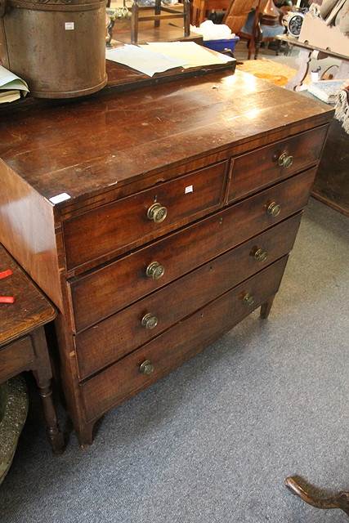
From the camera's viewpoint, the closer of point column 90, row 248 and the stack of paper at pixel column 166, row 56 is point column 90, row 248.
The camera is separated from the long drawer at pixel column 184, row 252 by 224cm.
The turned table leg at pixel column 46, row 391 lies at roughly 225cm from the camera.
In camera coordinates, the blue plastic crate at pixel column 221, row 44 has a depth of 475cm.
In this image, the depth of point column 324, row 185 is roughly 396cm.
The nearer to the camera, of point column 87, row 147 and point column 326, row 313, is point column 87, row 147.
